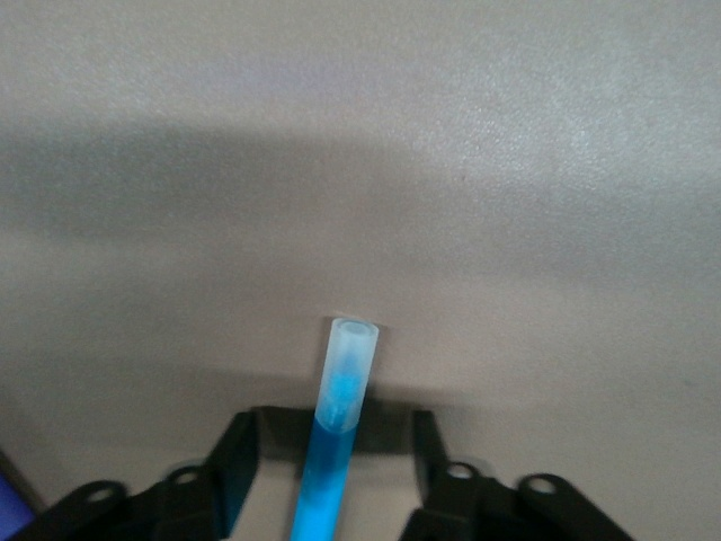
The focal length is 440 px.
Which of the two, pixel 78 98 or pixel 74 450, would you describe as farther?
pixel 74 450

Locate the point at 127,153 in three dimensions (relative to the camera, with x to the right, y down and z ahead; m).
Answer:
(-0.071, -0.036, 0.131)

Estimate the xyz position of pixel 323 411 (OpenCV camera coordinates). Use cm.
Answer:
(-1.3, 4.6, 14.4)

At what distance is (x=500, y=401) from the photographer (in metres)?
0.153

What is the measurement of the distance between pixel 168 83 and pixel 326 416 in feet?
0.370

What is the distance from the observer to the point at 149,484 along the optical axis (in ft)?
0.526

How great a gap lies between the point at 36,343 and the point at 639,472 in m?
0.220

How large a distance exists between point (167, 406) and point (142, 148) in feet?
0.286

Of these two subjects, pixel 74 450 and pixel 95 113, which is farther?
pixel 74 450

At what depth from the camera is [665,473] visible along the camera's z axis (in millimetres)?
161

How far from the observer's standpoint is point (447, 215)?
0.447 feet

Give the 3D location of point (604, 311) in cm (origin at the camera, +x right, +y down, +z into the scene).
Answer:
(8.1, 1.3, 14.5)

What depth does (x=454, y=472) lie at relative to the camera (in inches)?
4.45

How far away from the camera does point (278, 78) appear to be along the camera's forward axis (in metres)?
0.126

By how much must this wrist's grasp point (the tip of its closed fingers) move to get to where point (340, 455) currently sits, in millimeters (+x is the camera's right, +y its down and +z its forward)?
(3, 2, -17)

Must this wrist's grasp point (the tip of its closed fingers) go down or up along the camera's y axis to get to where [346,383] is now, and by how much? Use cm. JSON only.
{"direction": "up", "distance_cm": 2.3}

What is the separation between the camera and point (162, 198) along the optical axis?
0.440 ft

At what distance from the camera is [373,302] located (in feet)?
0.470

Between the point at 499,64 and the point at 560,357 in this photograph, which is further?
the point at 560,357

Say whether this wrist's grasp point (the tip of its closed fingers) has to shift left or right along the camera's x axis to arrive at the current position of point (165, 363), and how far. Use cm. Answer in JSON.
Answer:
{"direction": "left", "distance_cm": 5.7}

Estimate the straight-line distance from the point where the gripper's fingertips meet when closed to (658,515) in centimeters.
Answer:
12.9

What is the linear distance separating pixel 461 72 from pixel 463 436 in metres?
0.121

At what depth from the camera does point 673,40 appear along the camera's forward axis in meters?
0.124

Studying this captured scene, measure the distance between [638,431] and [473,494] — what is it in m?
0.090

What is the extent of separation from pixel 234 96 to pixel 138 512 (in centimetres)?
11.4
